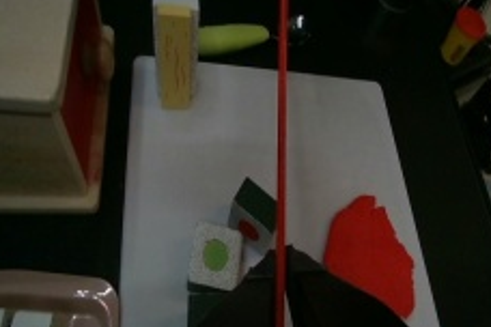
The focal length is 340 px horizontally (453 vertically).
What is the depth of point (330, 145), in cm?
35.0
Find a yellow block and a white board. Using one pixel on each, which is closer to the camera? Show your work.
Yellow block: pixel (173, 24), depth ≈ 26.2 cm
White board: pixel (188, 166), depth ≈ 30.2 cm
Depths: 26.2 < 30.2
Closer to the camera: yellow block
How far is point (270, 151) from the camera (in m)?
0.33
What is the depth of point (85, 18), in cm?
25.6
